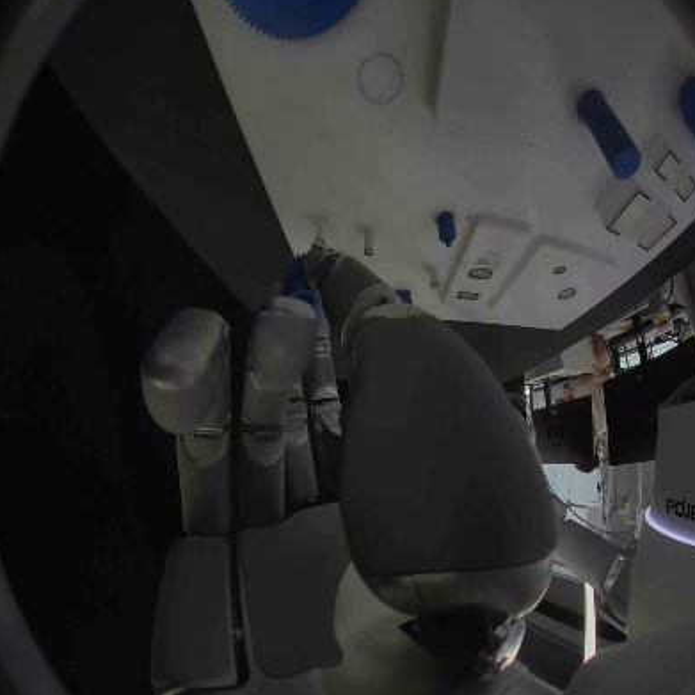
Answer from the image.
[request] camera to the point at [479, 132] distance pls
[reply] 10.0 cm
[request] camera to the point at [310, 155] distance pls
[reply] 13.5 cm
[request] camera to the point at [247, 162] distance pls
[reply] 14.1 cm
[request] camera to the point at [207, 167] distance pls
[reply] 14.3 cm
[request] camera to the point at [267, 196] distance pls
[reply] 16.7 cm
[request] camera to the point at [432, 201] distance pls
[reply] 15.8 cm
